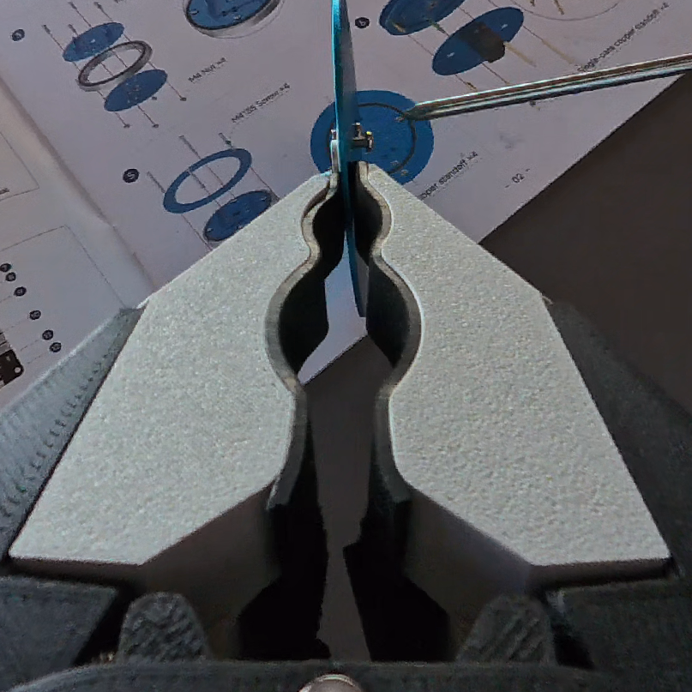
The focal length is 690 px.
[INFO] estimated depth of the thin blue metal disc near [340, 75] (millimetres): 129
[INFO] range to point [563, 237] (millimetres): 199
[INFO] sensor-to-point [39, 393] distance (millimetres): 85
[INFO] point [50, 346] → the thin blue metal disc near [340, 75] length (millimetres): 115
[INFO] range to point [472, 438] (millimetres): 79
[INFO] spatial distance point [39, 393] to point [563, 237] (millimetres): 157
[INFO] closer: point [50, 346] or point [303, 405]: point [303, 405]
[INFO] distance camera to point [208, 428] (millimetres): 81
